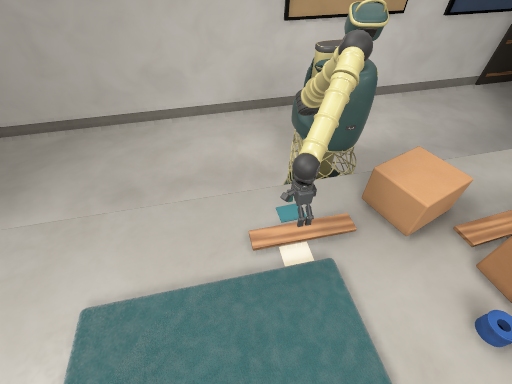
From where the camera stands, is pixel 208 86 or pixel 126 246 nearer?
pixel 126 246

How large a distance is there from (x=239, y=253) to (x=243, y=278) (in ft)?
0.446

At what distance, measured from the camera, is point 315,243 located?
3.560ft

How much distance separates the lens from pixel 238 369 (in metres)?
0.746

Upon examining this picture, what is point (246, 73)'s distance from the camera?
3044mm

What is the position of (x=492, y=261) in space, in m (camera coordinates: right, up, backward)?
(0.845, -0.248, -0.942)

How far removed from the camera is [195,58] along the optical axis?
2814 mm

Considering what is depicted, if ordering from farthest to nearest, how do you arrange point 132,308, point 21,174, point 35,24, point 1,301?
point 21,174 > point 35,24 > point 1,301 > point 132,308

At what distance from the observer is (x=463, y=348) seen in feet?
2.695

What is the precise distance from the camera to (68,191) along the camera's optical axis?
2.374 m

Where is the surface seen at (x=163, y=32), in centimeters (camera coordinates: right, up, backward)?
(-90.7, 156.4, -258.5)

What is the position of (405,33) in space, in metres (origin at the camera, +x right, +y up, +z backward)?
(1.766, 1.872, -3.114)

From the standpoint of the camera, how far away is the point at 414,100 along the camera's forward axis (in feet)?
11.586

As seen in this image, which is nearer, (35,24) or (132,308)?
(132,308)

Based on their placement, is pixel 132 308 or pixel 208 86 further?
pixel 208 86

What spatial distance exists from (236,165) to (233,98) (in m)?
1.074

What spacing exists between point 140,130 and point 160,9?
123.6 centimetres

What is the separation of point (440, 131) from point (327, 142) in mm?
2944

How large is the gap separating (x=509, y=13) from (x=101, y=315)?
5013 mm

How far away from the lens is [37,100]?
9.094ft

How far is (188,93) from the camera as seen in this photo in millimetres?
3063

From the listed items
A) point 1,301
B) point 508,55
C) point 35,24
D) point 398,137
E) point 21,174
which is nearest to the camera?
point 1,301

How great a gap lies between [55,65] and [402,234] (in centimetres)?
329.7
